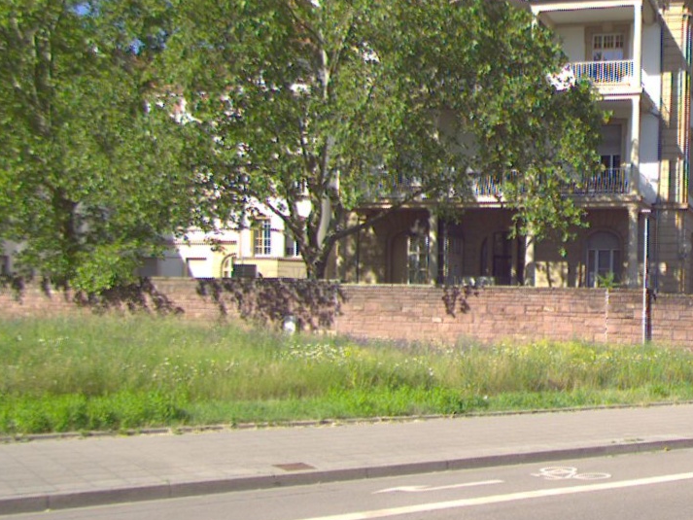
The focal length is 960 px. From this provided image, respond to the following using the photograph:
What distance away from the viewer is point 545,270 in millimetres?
42891

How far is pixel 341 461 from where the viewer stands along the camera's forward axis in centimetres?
1016

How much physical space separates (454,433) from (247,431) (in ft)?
8.27

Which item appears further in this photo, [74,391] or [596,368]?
[596,368]

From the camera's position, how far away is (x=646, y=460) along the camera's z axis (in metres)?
10.9

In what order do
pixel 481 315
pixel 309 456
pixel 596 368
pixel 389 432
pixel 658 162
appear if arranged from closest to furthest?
pixel 309 456 < pixel 389 432 < pixel 596 368 < pixel 481 315 < pixel 658 162

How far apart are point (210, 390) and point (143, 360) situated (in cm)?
159

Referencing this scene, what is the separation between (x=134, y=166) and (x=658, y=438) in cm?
2248

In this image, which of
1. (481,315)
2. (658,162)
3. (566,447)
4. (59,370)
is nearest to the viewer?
(566,447)

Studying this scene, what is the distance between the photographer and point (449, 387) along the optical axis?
14579mm

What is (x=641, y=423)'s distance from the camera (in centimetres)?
1339

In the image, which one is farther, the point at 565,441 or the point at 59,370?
the point at 59,370

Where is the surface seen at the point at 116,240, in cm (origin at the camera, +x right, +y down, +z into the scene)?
(-790, -59, 3686)

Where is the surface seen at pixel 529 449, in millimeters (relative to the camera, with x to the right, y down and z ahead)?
(2109, 2116, 10995)

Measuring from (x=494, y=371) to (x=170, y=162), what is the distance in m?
16.9

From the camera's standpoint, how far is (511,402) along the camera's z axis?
14.9 meters

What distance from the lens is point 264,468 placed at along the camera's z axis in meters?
9.72

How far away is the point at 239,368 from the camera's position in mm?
15050

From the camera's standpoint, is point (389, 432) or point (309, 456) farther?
point (389, 432)

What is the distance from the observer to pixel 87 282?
116 ft

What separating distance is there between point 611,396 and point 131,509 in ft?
32.1

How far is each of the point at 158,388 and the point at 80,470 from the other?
9.50ft

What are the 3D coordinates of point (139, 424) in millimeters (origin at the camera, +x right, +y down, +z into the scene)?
(-2380, 1889, 12073)
